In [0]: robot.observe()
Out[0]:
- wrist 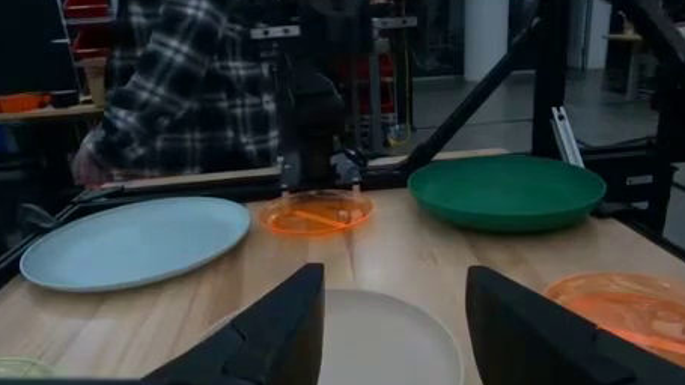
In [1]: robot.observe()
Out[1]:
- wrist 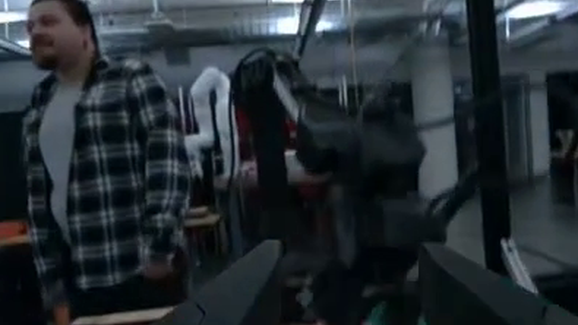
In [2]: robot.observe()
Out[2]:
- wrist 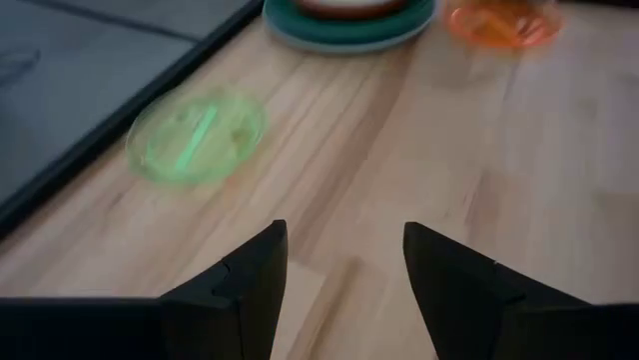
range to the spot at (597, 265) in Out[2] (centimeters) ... 25
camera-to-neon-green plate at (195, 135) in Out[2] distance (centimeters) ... 36
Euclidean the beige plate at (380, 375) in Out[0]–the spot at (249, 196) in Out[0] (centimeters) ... 48
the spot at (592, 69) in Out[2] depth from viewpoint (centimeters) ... 40
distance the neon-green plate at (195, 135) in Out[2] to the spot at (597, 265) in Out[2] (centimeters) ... 39
